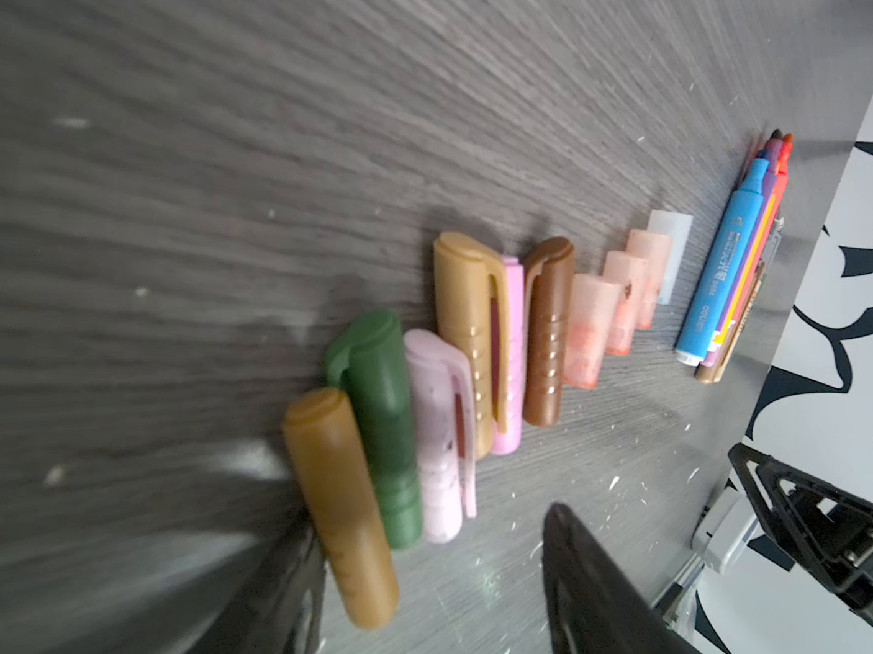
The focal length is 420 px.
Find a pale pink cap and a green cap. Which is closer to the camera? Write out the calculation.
Pale pink cap: at (624, 270), depth ≈ 15.2 cm
Green cap: at (367, 355), depth ≈ 8.0 cm
Compare the depths: 8.0 < 15.2
Answer: green cap
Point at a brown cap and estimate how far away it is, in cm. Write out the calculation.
Position in the image: (549, 267)
Edge pixels: (548, 239), (548, 425)
Span in pixels = 425 - 239 = 186 px
Actual span ≈ 5.5 cm
Depth = focal length * actual span / span in pixels = 420 * 5.5 / 186 = 12.4 cm
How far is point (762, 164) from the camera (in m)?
0.240
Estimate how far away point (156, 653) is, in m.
0.079
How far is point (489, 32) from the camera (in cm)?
9.2
